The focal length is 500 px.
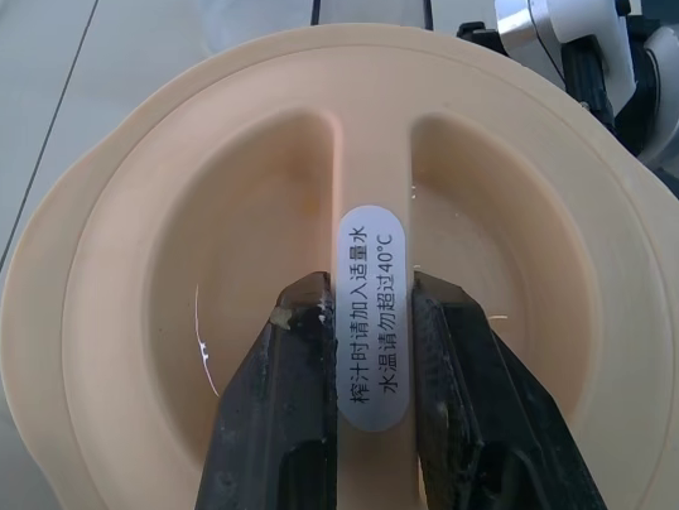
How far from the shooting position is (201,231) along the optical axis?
111mm

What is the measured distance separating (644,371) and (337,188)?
69 mm

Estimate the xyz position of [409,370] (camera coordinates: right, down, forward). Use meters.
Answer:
(0.012, 0.020, 0.086)

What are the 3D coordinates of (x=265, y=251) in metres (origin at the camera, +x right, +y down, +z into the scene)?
(-0.017, -0.001, 0.117)

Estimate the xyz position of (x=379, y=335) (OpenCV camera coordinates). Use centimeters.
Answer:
(0.7, 1.4, 8.7)

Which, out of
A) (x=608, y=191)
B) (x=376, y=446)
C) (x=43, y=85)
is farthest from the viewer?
(x=43, y=85)

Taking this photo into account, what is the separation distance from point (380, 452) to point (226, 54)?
9.4 centimetres

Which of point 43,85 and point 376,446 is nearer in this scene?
point 376,446

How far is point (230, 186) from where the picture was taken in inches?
4.46

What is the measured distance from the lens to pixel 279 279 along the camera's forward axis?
114mm

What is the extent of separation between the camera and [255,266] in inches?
4.54

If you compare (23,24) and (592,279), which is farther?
(23,24)

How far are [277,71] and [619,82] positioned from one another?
10.8 cm

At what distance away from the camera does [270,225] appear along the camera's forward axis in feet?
0.391

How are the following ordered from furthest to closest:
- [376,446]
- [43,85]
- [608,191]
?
[43,85], [608,191], [376,446]

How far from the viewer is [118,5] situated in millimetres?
328

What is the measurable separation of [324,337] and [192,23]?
1.033 ft

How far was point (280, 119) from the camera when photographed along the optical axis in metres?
0.108

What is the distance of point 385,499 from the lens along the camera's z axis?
0.282ft

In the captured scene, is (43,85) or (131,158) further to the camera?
(43,85)

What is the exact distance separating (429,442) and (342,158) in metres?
0.057

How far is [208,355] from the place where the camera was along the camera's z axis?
10.9 centimetres

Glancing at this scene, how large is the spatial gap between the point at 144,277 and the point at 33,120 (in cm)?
26.6
